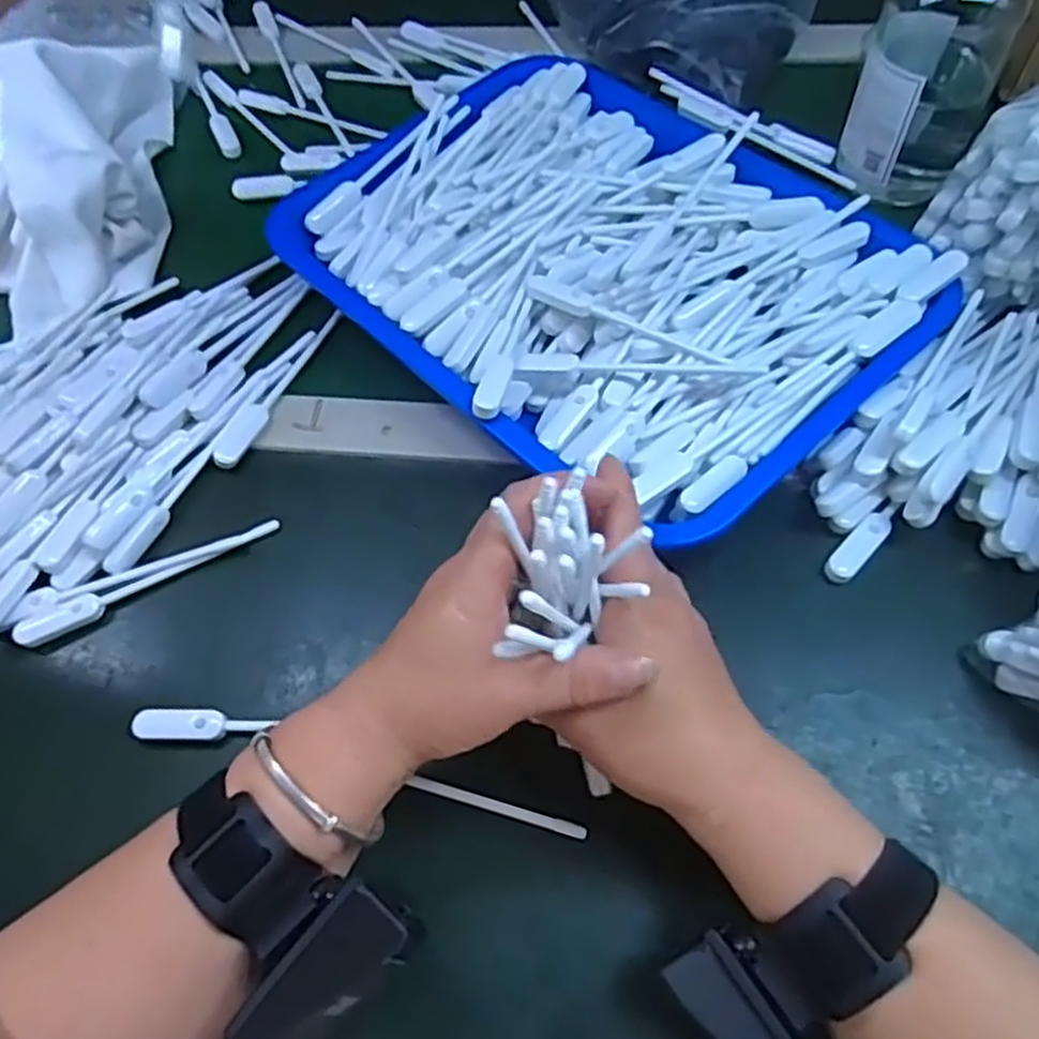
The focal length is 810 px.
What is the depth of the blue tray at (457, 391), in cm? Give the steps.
Opposite edges: (407, 123), (804, 458)
Physical size ≈ 32.2 cm
Apparent size = √((804 − 407)² + (458 − 123)²) = 519 px
Distance = focal length × physical size ÷ apparent size = 810 × 32.2 ÷ 519 = 50.3 cm
